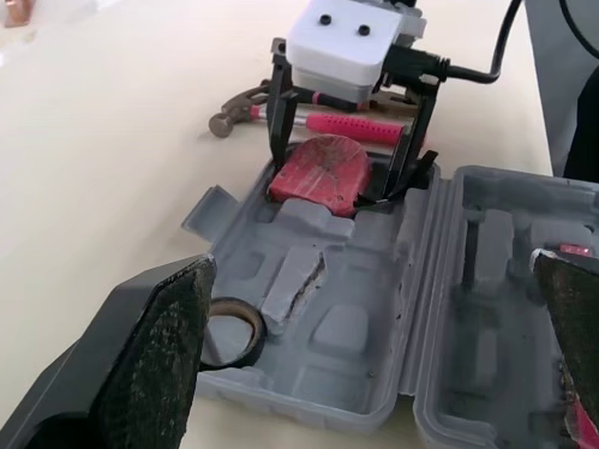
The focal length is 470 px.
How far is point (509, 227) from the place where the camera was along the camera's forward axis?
0.892ft

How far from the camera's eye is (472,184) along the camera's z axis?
1.009 ft

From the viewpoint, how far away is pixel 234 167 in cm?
36.2

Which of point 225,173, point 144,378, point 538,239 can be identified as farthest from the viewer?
point 225,173

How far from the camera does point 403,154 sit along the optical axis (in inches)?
11.86

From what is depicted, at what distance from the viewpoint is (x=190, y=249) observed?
0.297m

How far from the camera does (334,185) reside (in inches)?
12.18

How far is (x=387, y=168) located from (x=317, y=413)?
0.588ft

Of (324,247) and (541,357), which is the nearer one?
(541,357)

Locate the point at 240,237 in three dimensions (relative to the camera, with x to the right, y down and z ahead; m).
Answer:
(-0.034, 0.007, 0.281)

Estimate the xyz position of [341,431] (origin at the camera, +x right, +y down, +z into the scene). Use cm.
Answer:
(1.8, 8.8, 20.2)

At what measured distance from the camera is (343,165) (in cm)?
32.1

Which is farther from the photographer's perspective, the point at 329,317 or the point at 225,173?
the point at 225,173

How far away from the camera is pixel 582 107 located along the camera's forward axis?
35.79 inches

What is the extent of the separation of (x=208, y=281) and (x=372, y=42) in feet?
0.500

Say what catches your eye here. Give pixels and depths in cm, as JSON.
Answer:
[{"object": "red tape measure", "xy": [321, 167], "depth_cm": 32.2}]

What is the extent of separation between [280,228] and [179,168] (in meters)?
0.123

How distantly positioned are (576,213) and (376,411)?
19.3cm
